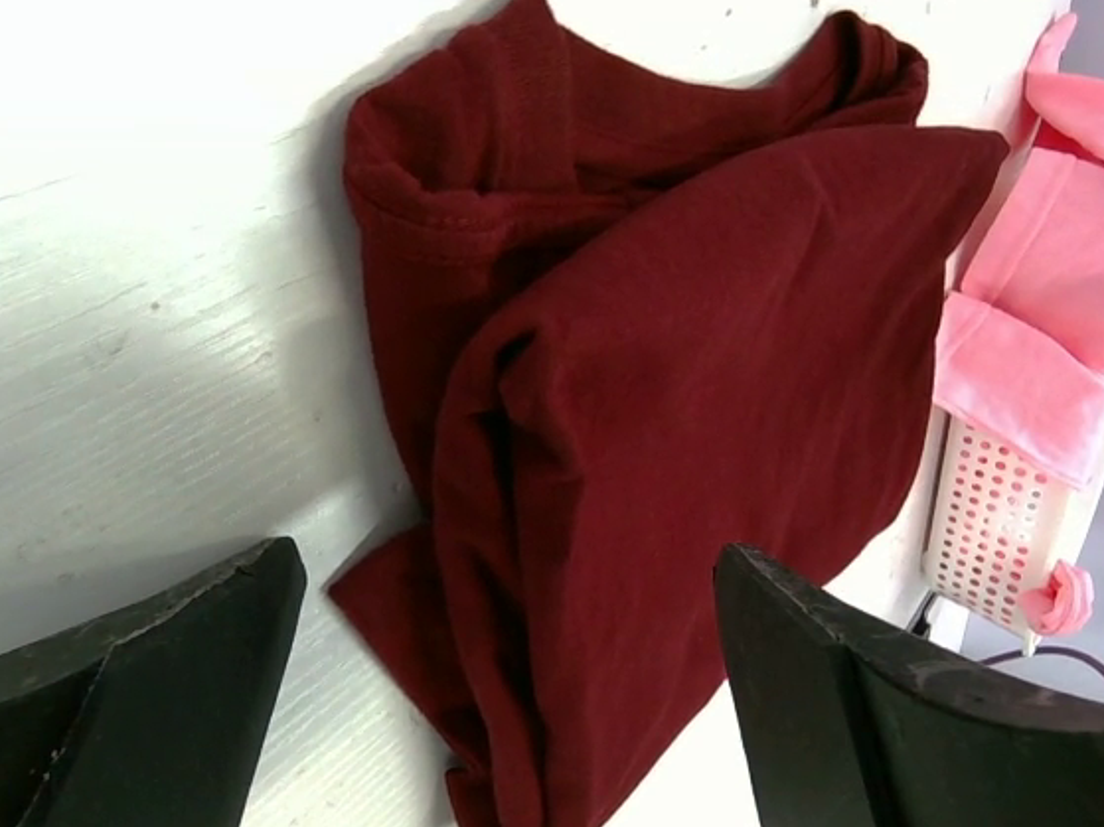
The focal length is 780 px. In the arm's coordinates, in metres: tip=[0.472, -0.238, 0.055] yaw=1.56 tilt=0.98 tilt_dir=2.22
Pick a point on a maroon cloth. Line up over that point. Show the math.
Maroon cloth: pixel (652, 295)
Going straight down, the gripper lands at: (462, 542)
Offset right in the picture ≈ 0.041 m
Offset up in the picture ≈ 0.046 m
Picture right, in the arm's axes = (cos(yaw), sin(yaw)) = (cos(1.56), sin(1.56)) = (0.011, 1.000)
Picture up, in the arm's axes = (-sin(yaw), cos(yaw)) = (-1.000, 0.011)
Move = offset right × picture right + offset up × picture up = 0.041 × (0.011, 1.000) + 0.046 × (-1.000, 0.011) = (-0.046, 0.042) m
New position = tip + move = (0.472, -0.238) + (-0.046, 0.042) = (0.426, -0.196) m
Distance to move = √((-0.046)² + 0.042²) = 0.062 m
Lined up before the move (within 0.02 m)? 0.062 ≥ 0.02, so no
